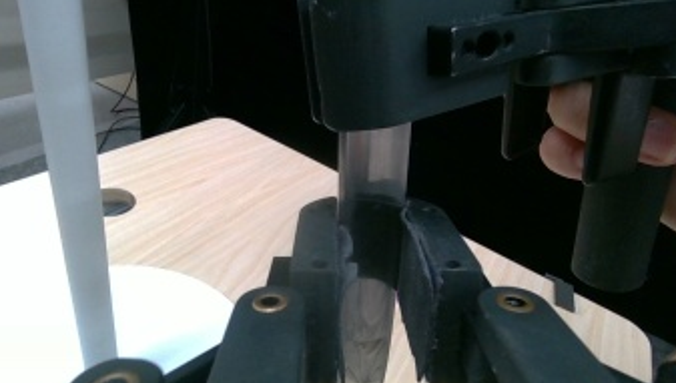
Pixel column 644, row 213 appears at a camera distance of 15.7 cm.
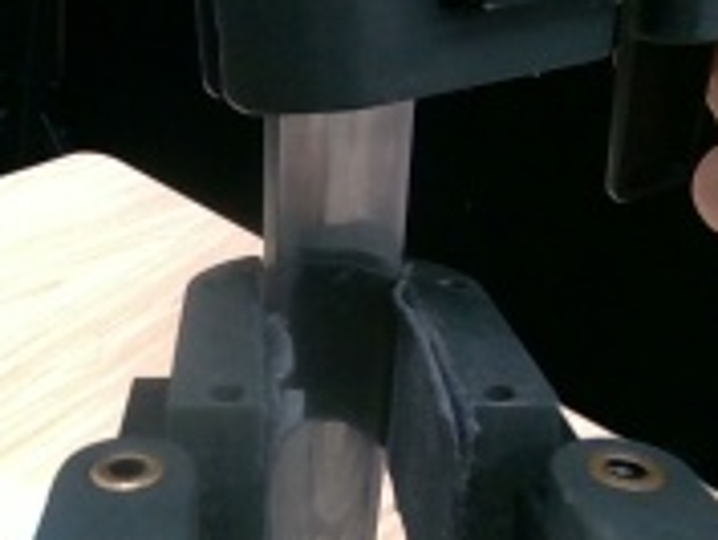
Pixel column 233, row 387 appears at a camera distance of 7.4 cm.
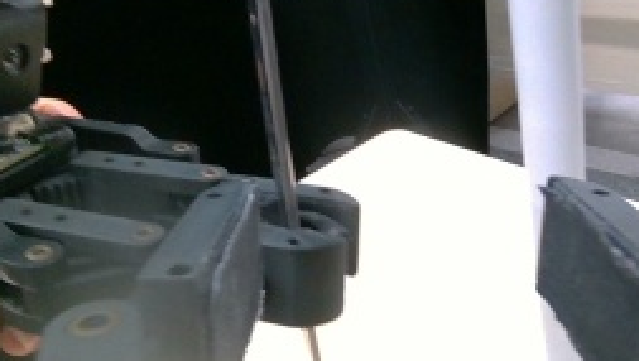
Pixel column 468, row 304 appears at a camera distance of 42.0 cm.
